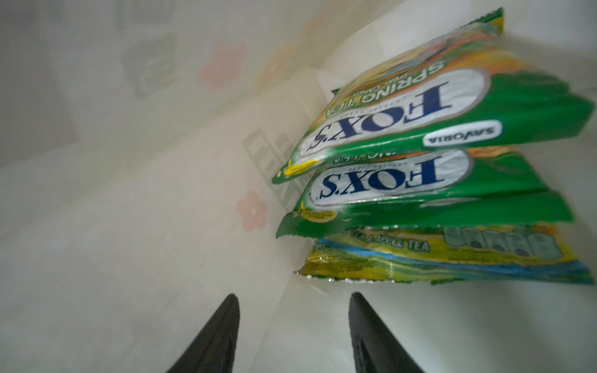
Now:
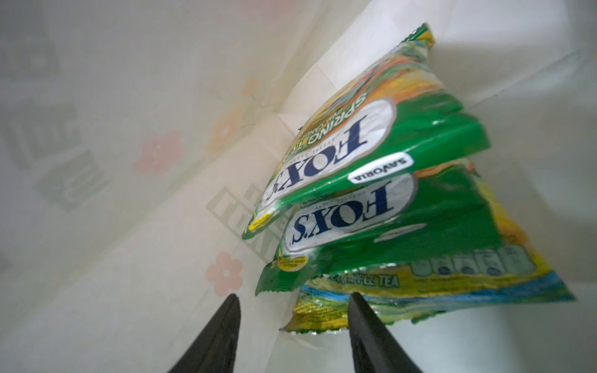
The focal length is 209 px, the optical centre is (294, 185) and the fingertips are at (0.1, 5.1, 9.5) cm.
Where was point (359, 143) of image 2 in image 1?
[441, 106]
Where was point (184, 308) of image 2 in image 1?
[216, 232]
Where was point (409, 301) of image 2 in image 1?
[434, 265]
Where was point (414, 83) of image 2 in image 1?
[508, 59]
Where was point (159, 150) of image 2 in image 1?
[223, 64]
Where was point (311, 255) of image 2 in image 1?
[340, 211]
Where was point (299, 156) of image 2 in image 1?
[352, 112]
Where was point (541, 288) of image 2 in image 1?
[567, 271]
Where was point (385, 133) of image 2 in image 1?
[475, 100]
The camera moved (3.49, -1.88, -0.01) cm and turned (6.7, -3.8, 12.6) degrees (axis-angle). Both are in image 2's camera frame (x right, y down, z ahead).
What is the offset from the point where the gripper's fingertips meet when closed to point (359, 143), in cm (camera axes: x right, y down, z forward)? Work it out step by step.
Same point in image 1: (441, 106)
Lens distortion: small
With the camera's turn undone = (441, 106) rotated by (-6.7, 3.8, -12.6) degrees = (437, 99)
Shift in x = 437 - 359 = 78 px
Pixels from centre = 437 - 294 = 143 px
Depth = (focal length * move right - pixels from centre * move ahead) / shift = (209 * 3.49 - 143 * (-0.01)) / 78 = (729.41 - (-1.43)) / 78 = 730.84 / 78 = 9.4 cm
Right of the camera = (x - centre x) * depth / focal length = (359 - 294) * 9.4 / 209 = 2.9 cm
Down from the camera = (y - centre y) * depth / focal length = (143 - 185) * 9.4 / 209 = -1.9 cm
From the fingertips = (right, down, depth) - fingertips = (2.9, -1.9, 9.4) - (0.1, 5.1, 9.5) = (2.8, -7.0, -0.1) cm
Between the fingers? no
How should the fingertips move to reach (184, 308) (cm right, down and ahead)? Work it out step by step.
Same point in image 1: (216, 232)
Lens distortion: small
With the camera's turn undone = (216, 232) rotated by (-6.7, 3.8, -12.6) degrees = (244, 272)
Shift in x = 244 - 184 = 60 px
Pixels from centre = 244 - 294 = -50 px
Depth = (focal length * move right - pixels from centre * move ahead) / shift = (209 * 3.49 - (-50) * (-0.01)) / 60 = (729.41 - 0.5) / 60 = 728.91 / 60 = 12.1 cm
Right of the camera ≈ -6.3 cm
Down from the camera ≈ 6.6 cm
From the fingertips = (right, down, depth) - fingertips = (-6.3, 6.6, 12.1) - (0.1, 5.1, 9.5) = (-6.4, 1.5, 2.6) cm
Between the fingers? no
